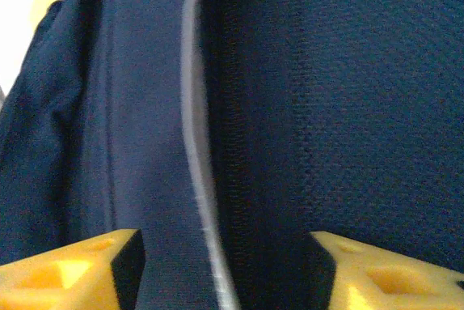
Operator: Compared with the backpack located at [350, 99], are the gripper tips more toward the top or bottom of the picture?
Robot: Bottom
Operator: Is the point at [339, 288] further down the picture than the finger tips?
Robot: Yes
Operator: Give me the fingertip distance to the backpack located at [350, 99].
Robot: About 5.6 centimetres
